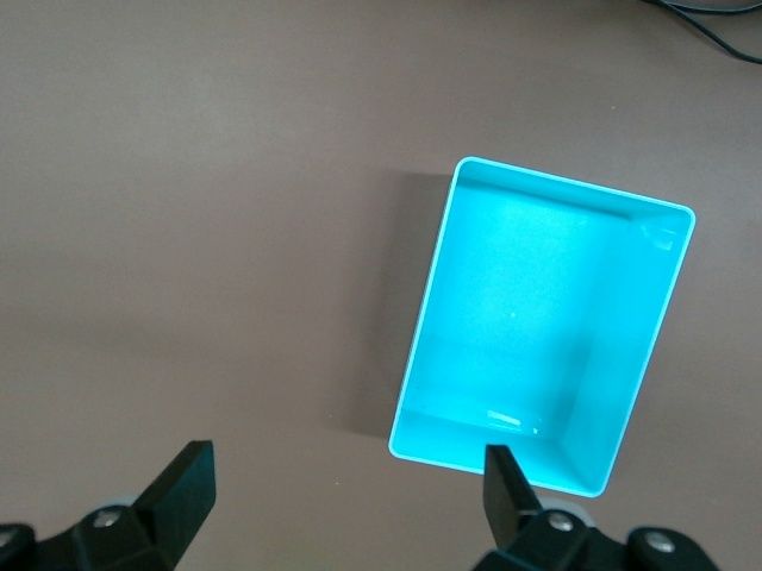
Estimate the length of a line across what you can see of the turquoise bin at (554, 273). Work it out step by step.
True span: about 25.1 cm
Edge pixels: (423, 303), (650, 358)
Apparent span = sqrt((650 - 423)^2 + (358 - 303)^2) = 234 px
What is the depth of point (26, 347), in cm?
58.9
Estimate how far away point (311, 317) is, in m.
0.574
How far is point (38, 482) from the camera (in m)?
0.622
